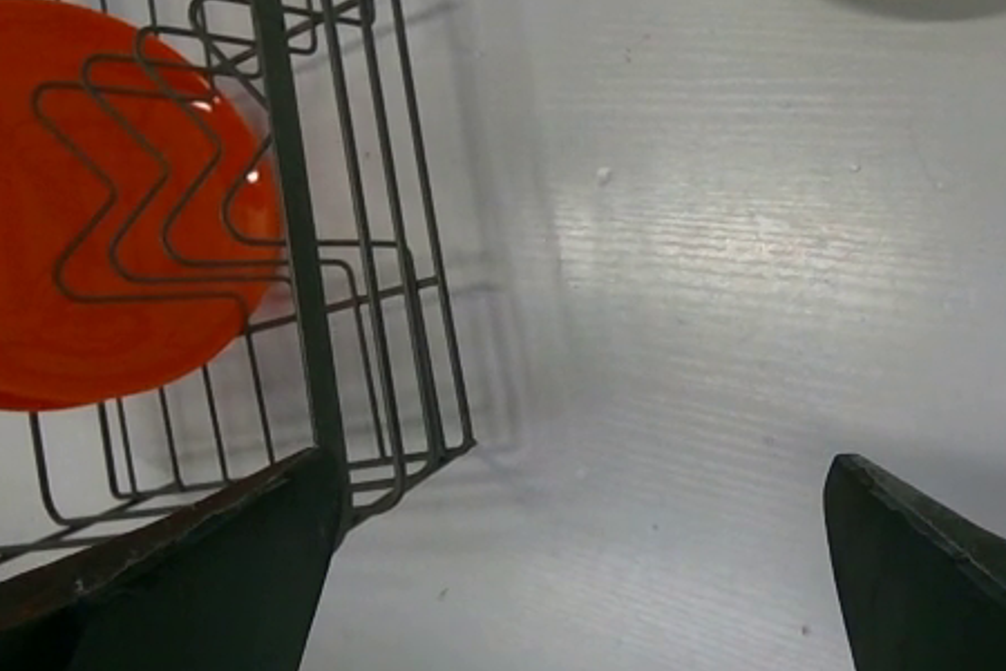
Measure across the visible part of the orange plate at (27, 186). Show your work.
Real size ≈ 15.2 cm
Edge pixels: (79, 7), (79, 403)
Size in the image = 403 - 7 = 396 px
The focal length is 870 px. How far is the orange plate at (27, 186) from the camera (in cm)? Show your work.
Depth = focal length * real size / size in the image = 870 * 15.2 / 396 = 33.4 cm
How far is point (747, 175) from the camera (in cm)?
28.2
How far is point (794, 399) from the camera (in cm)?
28.0
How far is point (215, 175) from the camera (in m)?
0.359
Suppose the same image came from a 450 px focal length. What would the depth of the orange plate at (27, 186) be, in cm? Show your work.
Depth = focal length * real size / size in the image = 450 * 15.2 / 396 = 17.3 cm
